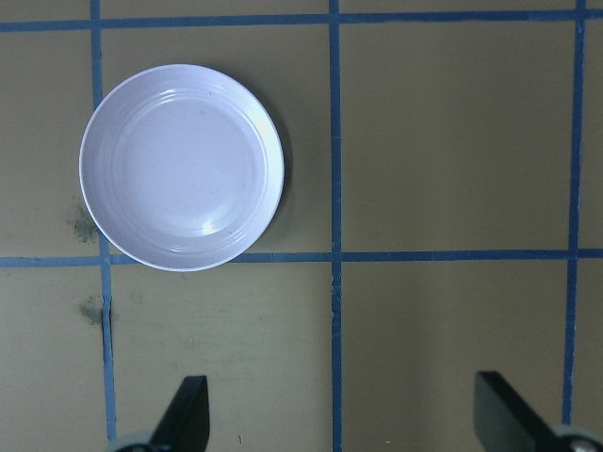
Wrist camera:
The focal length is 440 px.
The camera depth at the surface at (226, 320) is 0.455 m.
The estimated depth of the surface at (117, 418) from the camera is 0.464 m.
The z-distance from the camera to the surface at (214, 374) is 0.459 m.
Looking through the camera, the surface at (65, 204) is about 0.451 m away.
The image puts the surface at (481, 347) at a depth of 0.452 m.
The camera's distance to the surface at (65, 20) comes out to 0.440 m.
